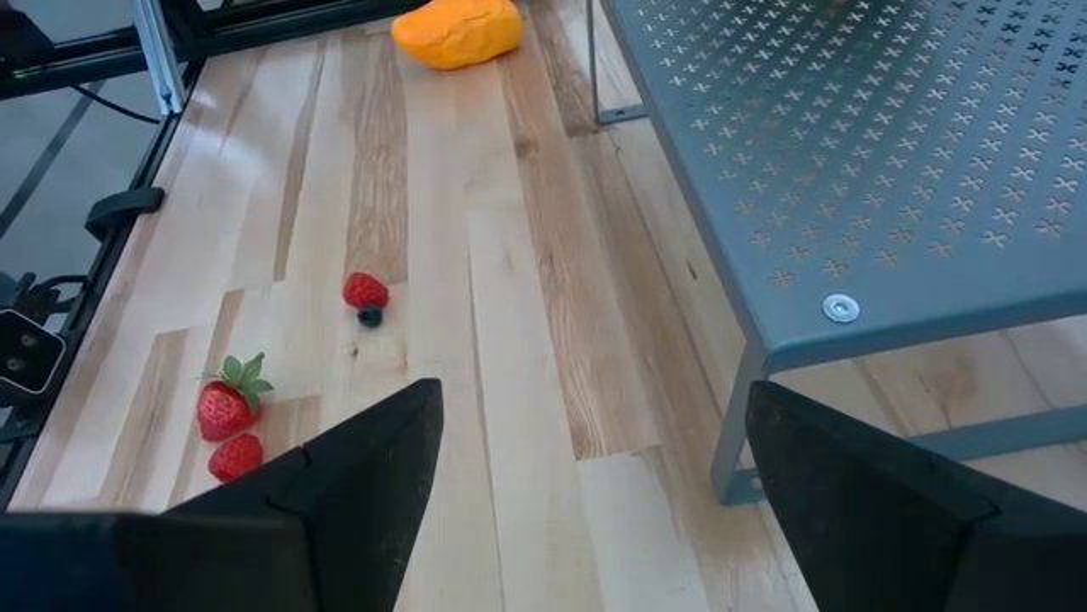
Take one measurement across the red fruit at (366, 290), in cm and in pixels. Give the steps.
Physical size ≈ 2.7 cm
Opposite edges: (343, 290), (388, 290)
Size in pixels = 388 − 343 = 45 px
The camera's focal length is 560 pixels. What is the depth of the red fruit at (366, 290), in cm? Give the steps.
Depth = focal length × physical size / size in pixels = 560 × 2.7 / 45 = 33.6 cm
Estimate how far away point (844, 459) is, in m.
0.077
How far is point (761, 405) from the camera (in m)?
0.101
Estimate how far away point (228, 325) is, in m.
0.364
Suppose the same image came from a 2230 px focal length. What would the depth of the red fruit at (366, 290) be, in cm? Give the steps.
Depth = focal length × physical size / size in pixels = 2230 × 2.7 / 45 = 133.8 cm
